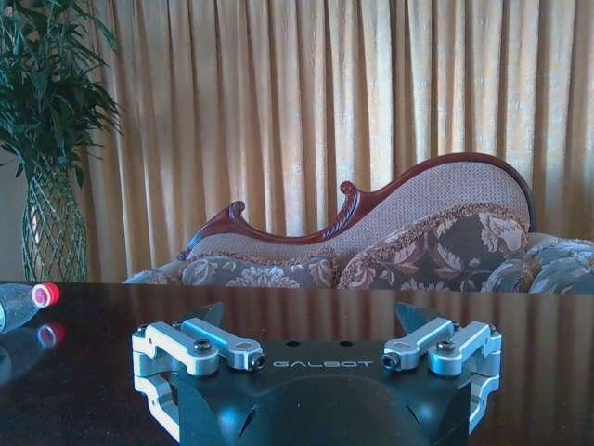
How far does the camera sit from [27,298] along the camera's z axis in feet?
1.58

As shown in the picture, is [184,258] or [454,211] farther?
[184,258]

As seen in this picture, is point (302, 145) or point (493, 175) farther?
point (302, 145)

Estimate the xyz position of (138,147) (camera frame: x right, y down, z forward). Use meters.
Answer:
(-1.078, -0.546, 2.534)

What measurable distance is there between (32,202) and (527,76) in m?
2.77

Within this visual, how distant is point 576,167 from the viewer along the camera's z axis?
202.7 centimetres

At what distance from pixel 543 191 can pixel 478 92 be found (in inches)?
26.94

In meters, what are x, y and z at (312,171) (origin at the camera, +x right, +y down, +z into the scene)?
(0.123, -0.340, 2.302)

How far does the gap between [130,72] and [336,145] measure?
4.939 feet

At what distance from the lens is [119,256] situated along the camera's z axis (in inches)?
104.58

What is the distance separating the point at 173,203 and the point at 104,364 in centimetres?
229.1

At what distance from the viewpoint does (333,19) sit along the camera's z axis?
2.17 m

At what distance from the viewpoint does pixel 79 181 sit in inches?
83.65

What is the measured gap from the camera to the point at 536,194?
207.2cm

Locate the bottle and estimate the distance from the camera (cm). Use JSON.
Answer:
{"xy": [23, 303], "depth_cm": 47.2}

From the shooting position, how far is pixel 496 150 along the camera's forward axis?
209.4cm

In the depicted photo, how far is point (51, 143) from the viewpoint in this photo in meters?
1.85
